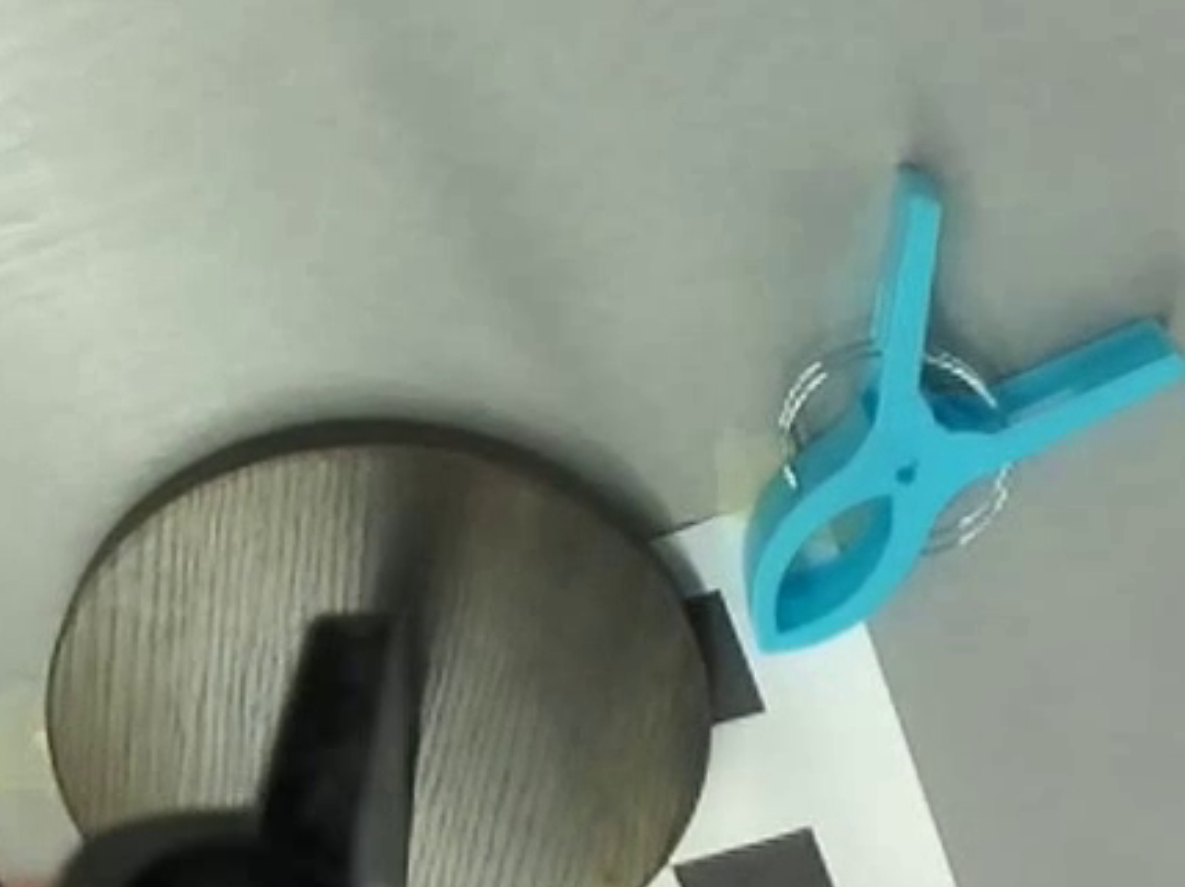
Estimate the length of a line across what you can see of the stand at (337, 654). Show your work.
True size: about 16.3 cm
Endpoints: (90, 564), (703, 787)
Size in pixels = sqrt((703 - 90)^2 + (787 - 564)^2) = 652 px
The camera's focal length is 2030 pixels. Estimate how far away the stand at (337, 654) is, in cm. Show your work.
Distance from the camera = focal length * true size / size in pixels = 2030 * 16.3 / 652 = 50.8 cm
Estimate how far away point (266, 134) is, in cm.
45.3
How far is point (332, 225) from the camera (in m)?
0.463
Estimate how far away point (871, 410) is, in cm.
46.9
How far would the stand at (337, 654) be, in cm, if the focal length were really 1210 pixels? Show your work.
Distance from the camera = focal length * true size / size in pixels = 1210 * 16.3 / 652 = 30.2 cm
